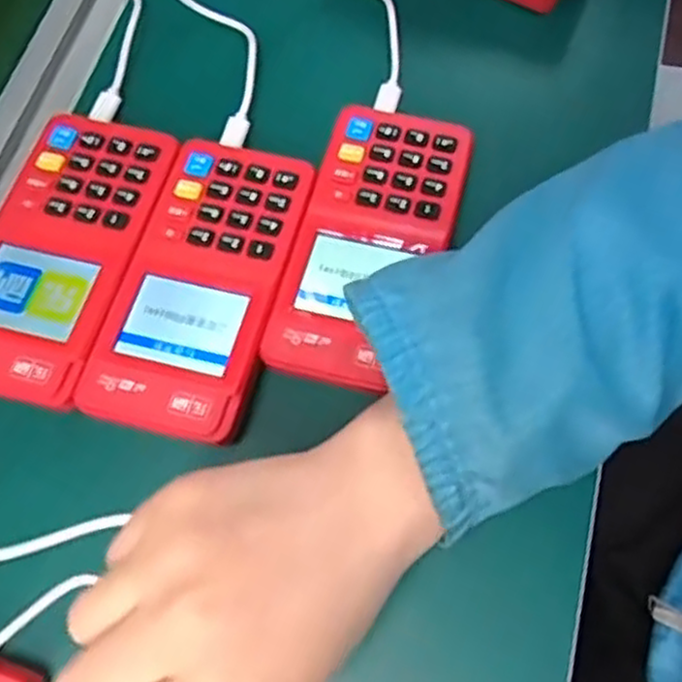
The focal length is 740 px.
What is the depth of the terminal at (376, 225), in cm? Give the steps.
Endpoints: (414, 115), (325, 382)
Actual size ≈ 13.1 cm
Apparent size = √((414 - 325)² + (382 - 115)²) = 281 px
Depth = focal length · actual size / apparent size = 740 · 13.1 / 281 = 34.5 cm
